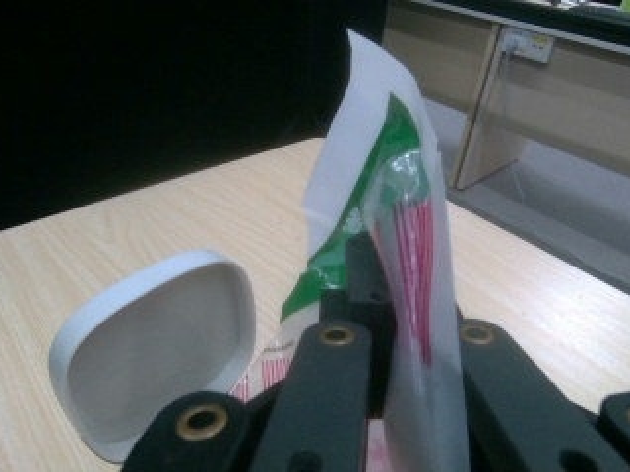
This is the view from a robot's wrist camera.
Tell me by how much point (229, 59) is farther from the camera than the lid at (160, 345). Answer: 77.8 centimetres
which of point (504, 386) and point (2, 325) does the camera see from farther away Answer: Point (2, 325)
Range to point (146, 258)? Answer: 42.9 centimetres
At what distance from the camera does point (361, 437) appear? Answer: 5.1 centimetres
